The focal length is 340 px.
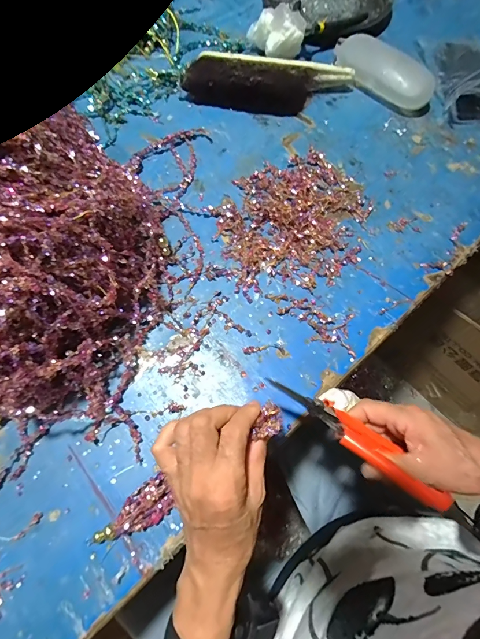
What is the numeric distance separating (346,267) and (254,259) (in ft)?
0.365

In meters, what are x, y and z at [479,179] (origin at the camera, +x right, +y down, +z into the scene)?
(0.325, -0.191, 0.460)

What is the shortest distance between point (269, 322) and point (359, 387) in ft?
2.499

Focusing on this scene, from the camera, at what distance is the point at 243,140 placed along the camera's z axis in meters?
0.486

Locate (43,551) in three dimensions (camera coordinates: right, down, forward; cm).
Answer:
(-17.5, 20.7, 30.1)

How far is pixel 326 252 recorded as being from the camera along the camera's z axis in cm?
41.3

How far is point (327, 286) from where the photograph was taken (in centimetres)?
39.7

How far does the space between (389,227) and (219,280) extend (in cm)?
22.5

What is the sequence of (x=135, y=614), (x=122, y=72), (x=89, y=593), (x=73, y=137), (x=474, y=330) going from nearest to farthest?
1. (x=89, y=593)
2. (x=73, y=137)
3. (x=135, y=614)
4. (x=122, y=72)
5. (x=474, y=330)

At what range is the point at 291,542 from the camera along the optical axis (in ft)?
2.864

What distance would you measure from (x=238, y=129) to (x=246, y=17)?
0.922 ft

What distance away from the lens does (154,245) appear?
1.270ft

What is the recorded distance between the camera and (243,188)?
44.9 cm

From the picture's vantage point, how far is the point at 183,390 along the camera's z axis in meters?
0.353

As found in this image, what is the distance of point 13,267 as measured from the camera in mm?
262

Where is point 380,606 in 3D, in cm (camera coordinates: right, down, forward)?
(10.3, 21.1, 24.8)

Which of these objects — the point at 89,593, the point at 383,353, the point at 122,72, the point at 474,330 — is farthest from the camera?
the point at 383,353

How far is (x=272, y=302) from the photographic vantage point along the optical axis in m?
0.390

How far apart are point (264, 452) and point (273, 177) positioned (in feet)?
1.135

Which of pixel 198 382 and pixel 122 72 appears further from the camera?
pixel 122 72

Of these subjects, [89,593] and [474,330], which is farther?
[474,330]

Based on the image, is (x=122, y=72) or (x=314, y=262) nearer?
(x=314, y=262)

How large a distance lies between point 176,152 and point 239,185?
108 mm
